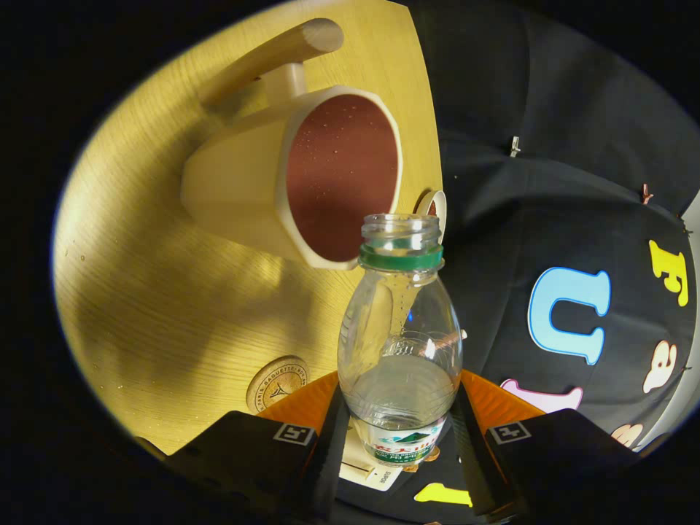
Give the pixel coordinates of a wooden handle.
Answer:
[271, 55]

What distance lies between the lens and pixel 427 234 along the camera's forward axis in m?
0.085

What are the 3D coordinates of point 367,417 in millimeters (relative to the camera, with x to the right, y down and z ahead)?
(3, 86, 93)

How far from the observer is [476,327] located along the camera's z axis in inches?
21.40

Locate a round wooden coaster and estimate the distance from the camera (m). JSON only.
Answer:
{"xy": [277, 384], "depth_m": 0.208}

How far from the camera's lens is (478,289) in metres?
0.593

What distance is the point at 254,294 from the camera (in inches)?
7.50

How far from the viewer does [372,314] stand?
0.092 m

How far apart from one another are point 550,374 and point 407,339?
648mm

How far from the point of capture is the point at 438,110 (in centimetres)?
71.4

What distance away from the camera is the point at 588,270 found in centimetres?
45.5

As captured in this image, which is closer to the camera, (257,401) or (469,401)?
(469,401)

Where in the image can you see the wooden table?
(147,292)

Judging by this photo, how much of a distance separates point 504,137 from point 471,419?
104.3 centimetres

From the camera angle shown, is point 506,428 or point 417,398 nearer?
point 506,428

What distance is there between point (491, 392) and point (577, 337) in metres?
0.642

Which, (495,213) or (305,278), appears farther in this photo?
(495,213)

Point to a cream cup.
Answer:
(243,183)

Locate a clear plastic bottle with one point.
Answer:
(399,343)

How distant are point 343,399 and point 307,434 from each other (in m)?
0.040

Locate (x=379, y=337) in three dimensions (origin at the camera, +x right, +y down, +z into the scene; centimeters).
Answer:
(1.1, 3.4, 8.9)

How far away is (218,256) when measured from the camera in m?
0.154
